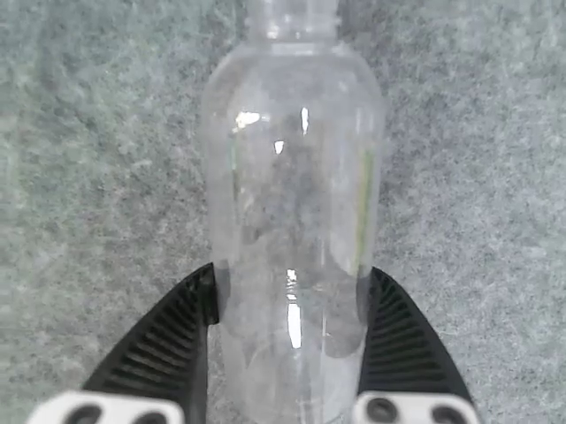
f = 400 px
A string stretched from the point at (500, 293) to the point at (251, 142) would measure 12.2 centimetres.
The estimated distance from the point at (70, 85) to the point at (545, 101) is 17.4 centimetres.
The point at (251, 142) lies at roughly 12.6 centimetres from the camera.
